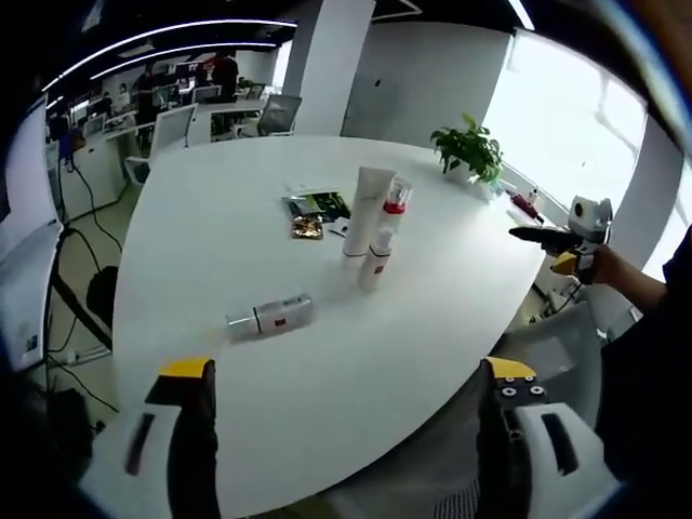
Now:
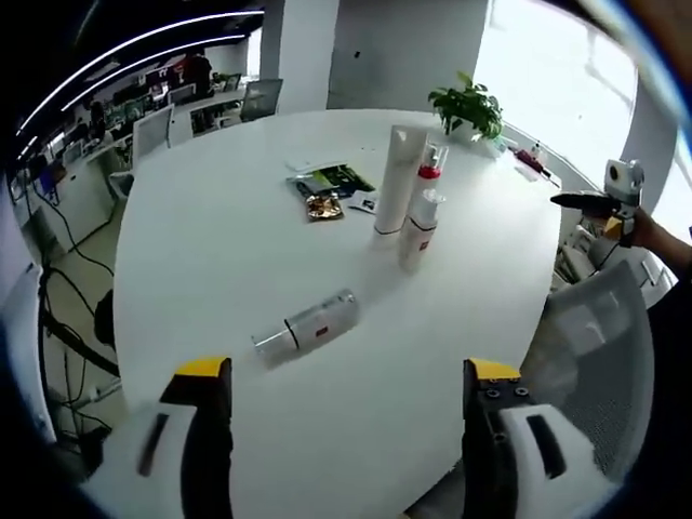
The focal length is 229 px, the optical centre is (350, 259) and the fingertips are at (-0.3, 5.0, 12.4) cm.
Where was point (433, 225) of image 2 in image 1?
[386, 252]
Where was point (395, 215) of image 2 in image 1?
[360, 242]
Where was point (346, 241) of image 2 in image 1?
[318, 258]
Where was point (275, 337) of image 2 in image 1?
[244, 320]
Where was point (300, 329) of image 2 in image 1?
[264, 318]
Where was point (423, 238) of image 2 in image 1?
[378, 263]
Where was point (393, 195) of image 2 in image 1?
[359, 224]
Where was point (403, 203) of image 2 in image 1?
[368, 232]
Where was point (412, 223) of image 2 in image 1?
[370, 249]
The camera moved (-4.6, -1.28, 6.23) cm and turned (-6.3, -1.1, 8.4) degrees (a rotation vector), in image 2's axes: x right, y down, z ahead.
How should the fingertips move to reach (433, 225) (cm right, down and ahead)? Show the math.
Match in image 1: (386, 252)
Lens distortion: too large to triangulate
Depth by eye ≈ 26.1 cm
Right of the camera ≈ 10.0 cm
Down from the camera ≈ -4.1 cm
Offset = (right, down, depth) − fingertips = (10.0, -4.1, 26.1) − (-0.3, 5.0, 12.4) = (10.3, -9.1, 13.7) cm
Would the fingertips close on that exact spot? no
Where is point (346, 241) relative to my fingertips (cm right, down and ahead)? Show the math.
Match in image 1: (318, 258)
Lens distortion: small
Corrected for the turn = (318, 258) rotated by (6.3, 1.1, -8.4) degrees = (321, 237)
Disparity in x = 321 − 346 = -25 px
Pixels from centre = 321 − 350 = -29 px
Depth = (focal length × move right − pixels from centre × move ahead) / disparity = (229 × (-4.6) − (-29) × 6.23) / (-25) = (-1053.4 − (-180.67)) / (-25) = -872.73 / (-25) = 34.9 cm
Right of the camera = (x − centre x) × depth / focal length = (346 − 350) × 34.9 / 229 = -0.6 cm
Down from the camera = (y − centre y) × depth / focal length = (241 − 259) × 34.9 / 229 = -2.7 cm
Offset = (right, down, depth) − fingertips = (-0.6, -2.7, 34.9) − (-0.3, 5.0, 12.4) = (-0.3, -7.7, 22.5) cm
Would the fingertips close on that exact spot? no
